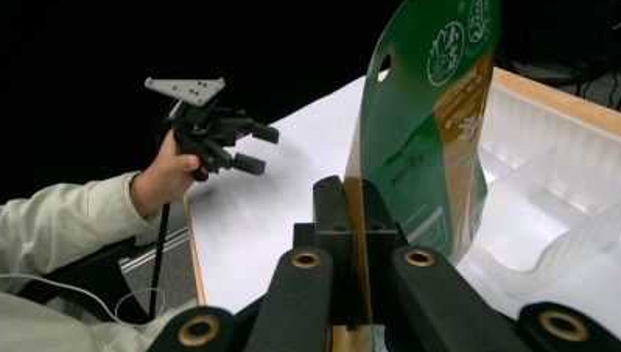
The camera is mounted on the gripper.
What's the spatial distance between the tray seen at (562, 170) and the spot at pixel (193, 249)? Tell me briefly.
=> 46.0 centimetres
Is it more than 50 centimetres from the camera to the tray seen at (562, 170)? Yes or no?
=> No
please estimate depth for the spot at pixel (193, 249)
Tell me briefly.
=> Maybe 47.7 centimetres.
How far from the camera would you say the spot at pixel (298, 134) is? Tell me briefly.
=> Close to 59.9 centimetres.
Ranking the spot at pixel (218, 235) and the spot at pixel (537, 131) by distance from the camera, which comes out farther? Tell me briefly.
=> The spot at pixel (218, 235) is the more distant one.
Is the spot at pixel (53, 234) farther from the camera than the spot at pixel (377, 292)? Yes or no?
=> Yes
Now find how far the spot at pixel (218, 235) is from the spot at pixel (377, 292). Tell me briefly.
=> Estimated: 43.1 centimetres.
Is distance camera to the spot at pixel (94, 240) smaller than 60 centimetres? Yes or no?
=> Yes
